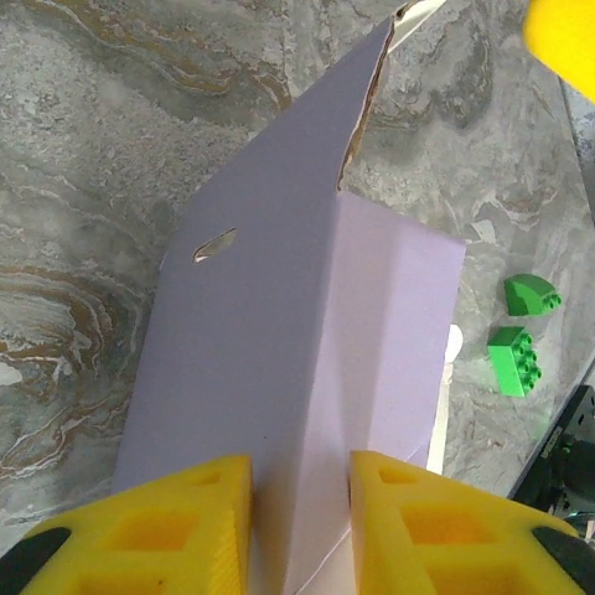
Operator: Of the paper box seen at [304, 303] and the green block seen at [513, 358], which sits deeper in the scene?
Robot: I'd go with the green block.
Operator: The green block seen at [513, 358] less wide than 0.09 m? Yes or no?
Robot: Yes.
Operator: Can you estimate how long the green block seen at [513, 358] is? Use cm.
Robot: Approximately 5.6 cm.
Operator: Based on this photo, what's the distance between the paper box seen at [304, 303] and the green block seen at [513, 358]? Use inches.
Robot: That's roughly 13.3 in.
